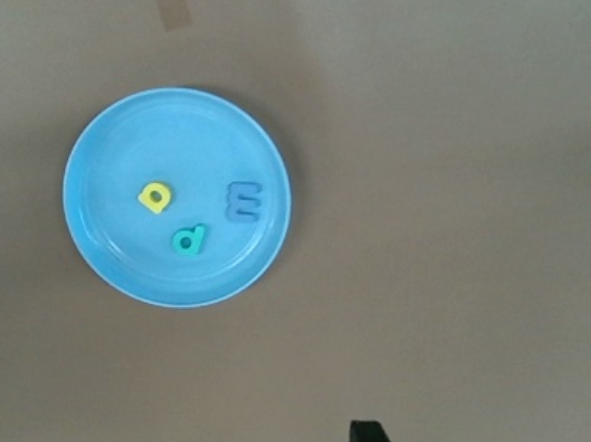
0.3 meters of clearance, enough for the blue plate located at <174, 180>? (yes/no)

yes

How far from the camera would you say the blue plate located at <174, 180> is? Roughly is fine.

approx. 0.53 meters

